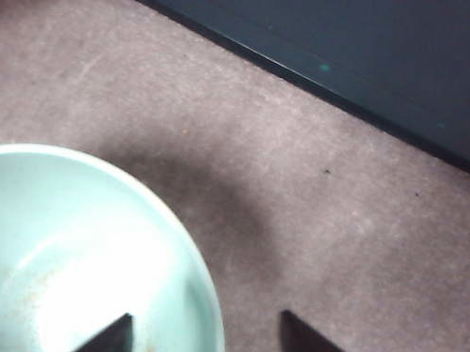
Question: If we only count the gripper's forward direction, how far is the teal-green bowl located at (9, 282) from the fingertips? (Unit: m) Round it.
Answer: 0.05 meters

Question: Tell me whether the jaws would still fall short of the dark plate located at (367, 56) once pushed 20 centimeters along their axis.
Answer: no

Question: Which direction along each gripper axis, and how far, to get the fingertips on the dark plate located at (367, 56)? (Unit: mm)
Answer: 63 millimeters right / 73 millimeters up / 75 millimeters forward

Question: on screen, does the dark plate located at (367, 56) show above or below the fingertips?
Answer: above

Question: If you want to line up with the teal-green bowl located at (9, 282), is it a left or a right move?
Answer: left

